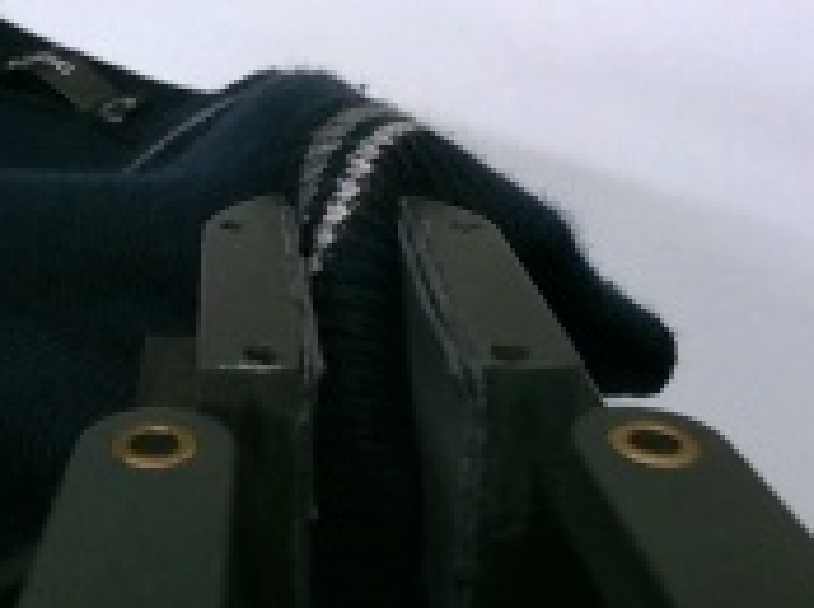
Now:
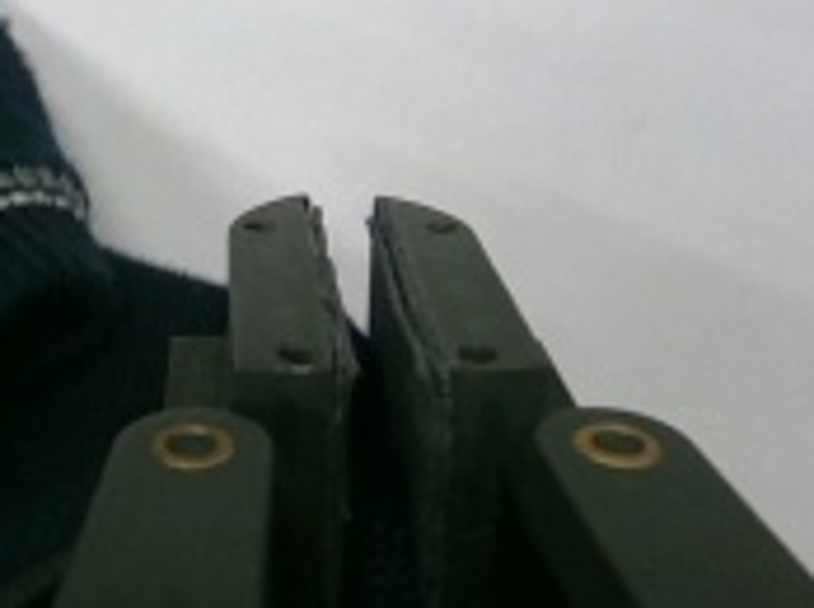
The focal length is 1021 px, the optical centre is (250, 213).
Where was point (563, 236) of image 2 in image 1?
out of view
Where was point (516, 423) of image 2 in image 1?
on the gripper
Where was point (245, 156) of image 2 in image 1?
out of view
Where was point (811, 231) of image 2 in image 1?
out of view
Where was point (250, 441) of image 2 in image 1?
on the gripper
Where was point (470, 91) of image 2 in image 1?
hidden
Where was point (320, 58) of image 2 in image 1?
hidden
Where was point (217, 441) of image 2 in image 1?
on the gripper
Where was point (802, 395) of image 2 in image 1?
out of view
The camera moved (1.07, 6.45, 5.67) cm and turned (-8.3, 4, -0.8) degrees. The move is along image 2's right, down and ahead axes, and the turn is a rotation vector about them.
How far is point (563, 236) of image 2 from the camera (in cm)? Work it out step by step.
Same point in image 1: out of view, so can't triangulate
Depth by eye ≈ 14.8 cm
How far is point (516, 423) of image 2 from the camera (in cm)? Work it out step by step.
Same point in image 1: it moves with the camera, so can't triangulate
Depth by eye ≈ 7.6 cm
